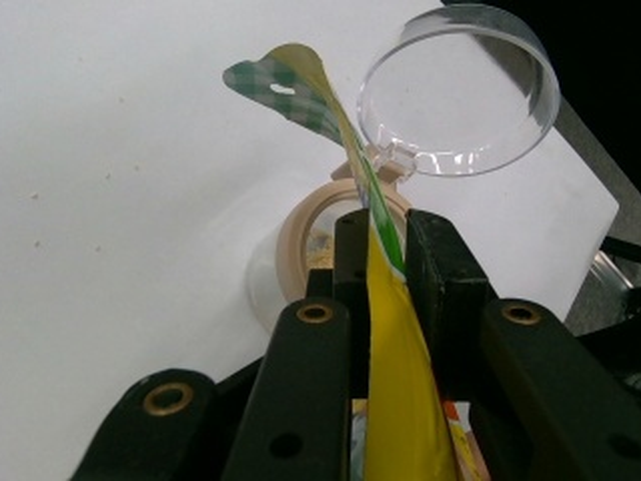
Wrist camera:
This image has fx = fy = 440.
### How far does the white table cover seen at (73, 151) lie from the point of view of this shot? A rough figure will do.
0.26m.

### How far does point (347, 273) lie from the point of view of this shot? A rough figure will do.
0.09m.

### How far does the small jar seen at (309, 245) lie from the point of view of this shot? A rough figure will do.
0.20m.

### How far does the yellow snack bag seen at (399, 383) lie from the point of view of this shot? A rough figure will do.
0.07m.

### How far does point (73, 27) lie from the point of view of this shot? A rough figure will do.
0.27m.

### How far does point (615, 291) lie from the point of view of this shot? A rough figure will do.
1.43m.

